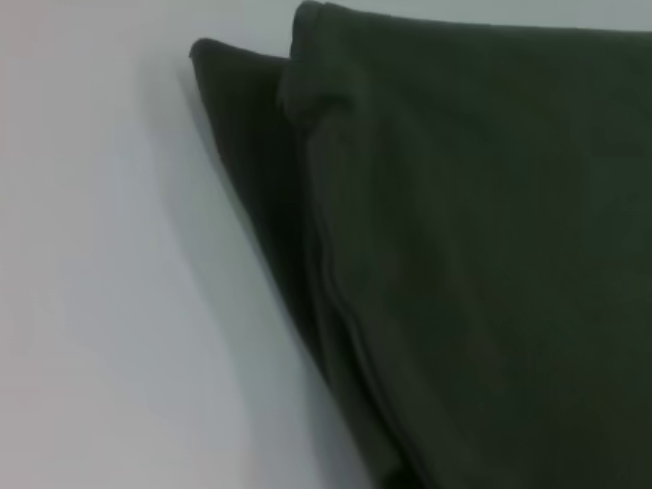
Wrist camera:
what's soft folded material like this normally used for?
Probably clothing or household textiles.
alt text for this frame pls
Folded dark green fabric lying against a plain pale surface.
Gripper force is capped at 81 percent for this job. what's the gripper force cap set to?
81 percent
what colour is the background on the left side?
It's a pale greyish white.
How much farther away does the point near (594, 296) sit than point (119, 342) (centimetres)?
About 4.4 cm
